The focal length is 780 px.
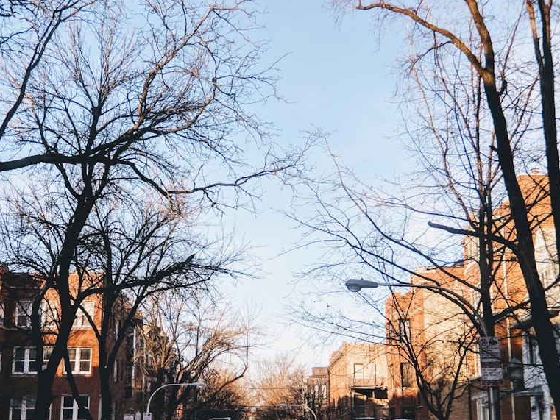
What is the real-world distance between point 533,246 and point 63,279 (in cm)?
1434

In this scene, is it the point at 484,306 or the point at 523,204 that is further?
the point at 484,306

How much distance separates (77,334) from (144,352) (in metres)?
6.33

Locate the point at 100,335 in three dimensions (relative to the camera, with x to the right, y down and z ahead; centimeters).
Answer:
(-745, 519, 3224)

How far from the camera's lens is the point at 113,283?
87.7 feet

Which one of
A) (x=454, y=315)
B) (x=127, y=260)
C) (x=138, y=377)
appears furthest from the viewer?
(x=138, y=377)

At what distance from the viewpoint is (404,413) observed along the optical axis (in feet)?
183

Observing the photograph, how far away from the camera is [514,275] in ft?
131

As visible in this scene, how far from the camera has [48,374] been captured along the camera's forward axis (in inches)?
894

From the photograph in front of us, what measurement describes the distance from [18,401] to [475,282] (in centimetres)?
3659

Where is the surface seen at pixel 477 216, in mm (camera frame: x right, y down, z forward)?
(4621, 156, 18529)

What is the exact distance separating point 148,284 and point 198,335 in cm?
2682

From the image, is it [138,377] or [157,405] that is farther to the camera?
[138,377]

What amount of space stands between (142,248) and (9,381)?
107 feet

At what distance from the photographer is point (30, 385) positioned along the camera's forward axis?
56.6m

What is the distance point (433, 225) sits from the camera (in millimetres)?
12811

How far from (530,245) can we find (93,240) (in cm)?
1572

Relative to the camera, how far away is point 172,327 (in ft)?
154

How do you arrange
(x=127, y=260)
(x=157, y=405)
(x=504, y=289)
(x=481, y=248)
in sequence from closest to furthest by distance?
(x=481, y=248) < (x=127, y=260) < (x=504, y=289) < (x=157, y=405)

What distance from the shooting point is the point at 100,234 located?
22.7m

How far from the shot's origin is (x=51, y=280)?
25.8 metres

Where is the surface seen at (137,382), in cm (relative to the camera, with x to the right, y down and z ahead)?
(-1426, 1720, 7765)
